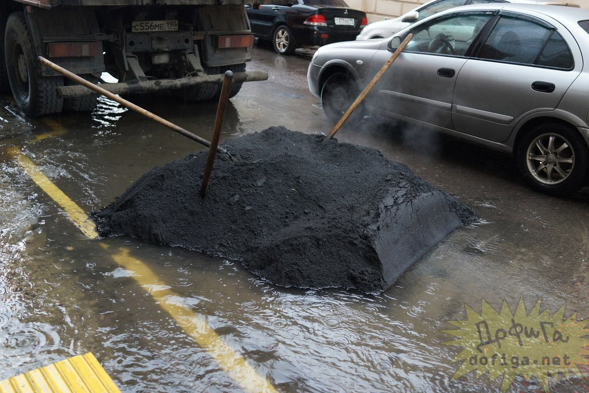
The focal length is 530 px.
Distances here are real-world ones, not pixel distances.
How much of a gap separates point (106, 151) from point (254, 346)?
377cm

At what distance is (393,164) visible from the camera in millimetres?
4967

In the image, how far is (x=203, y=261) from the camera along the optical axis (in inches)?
156

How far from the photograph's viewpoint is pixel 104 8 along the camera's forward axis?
6.30 metres

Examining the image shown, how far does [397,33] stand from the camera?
22.4ft

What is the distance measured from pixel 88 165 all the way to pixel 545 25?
497cm

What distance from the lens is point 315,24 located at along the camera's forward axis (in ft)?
40.6

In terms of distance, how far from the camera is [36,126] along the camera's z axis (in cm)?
669

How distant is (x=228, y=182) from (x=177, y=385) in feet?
6.59

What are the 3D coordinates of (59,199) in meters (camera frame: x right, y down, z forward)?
(-2.11, 0.02, 4.80)

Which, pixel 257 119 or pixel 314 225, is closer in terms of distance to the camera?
pixel 314 225

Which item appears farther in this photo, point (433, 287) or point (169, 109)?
point (169, 109)

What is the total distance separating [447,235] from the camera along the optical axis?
4566 millimetres

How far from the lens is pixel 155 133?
6.80m

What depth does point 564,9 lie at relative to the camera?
582cm

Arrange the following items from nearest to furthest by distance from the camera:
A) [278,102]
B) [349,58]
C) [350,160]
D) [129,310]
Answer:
[129,310]
[350,160]
[349,58]
[278,102]

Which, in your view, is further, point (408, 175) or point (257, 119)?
point (257, 119)

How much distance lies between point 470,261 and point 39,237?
133 inches

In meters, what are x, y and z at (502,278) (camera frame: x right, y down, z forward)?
(1.55, 0.61, 3.92)

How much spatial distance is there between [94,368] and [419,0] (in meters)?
15.2

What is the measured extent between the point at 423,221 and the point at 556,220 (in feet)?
4.92

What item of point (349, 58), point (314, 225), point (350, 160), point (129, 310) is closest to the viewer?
point (129, 310)

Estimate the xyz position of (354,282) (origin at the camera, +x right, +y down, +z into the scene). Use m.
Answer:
(0.42, 0.60, 3.72)
